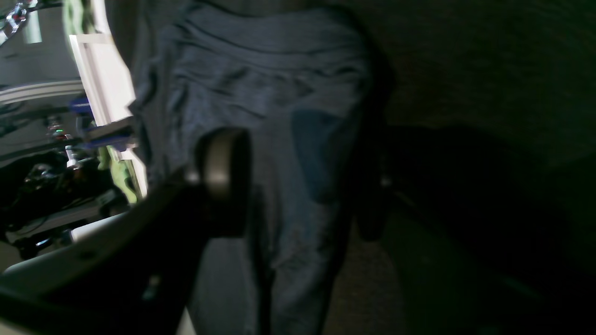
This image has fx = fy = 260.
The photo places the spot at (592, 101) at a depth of 6 cm.
